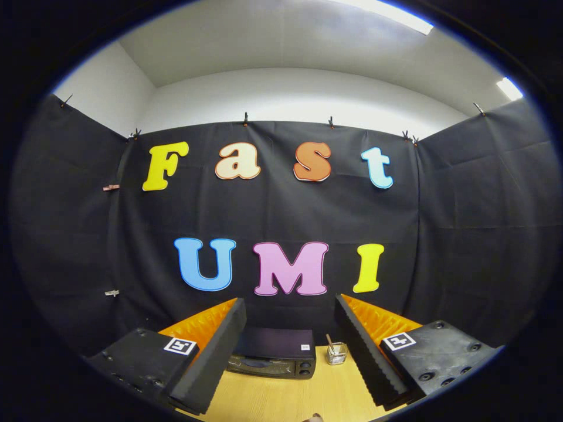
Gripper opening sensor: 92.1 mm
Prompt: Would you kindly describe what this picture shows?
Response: A fisheye view shows an open two-fingered gripper above a wooden table with a black appliance and a small clear container, in front of a black curtain with colourful letters reading "Fast UMI".

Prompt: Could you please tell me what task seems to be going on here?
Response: No specific task is clear yet, as the gripper is open and empty, facing the items on the table.

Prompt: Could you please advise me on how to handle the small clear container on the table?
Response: Please grip it gently by its sides and keep it upright, as it may be fragile and something is sticking out of it.

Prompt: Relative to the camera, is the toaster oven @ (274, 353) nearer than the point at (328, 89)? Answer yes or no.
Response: Yes

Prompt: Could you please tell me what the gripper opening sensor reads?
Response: The gripper opening sensor reads 92.1 mm.

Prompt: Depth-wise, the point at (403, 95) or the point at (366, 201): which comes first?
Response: The point at (366, 201)

